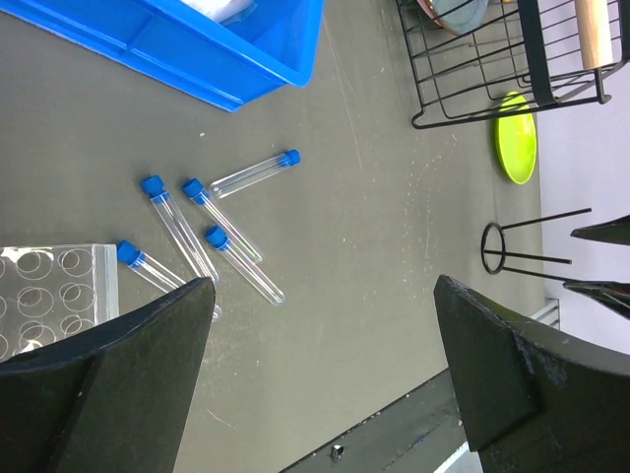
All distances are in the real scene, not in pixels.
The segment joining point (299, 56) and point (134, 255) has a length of 164 millimeters.
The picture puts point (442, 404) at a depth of 499 millimeters.
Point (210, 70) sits 246 millimeters from the camera.
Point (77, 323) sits 227 millimeters from the camera.
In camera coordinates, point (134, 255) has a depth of 245 millimeters.
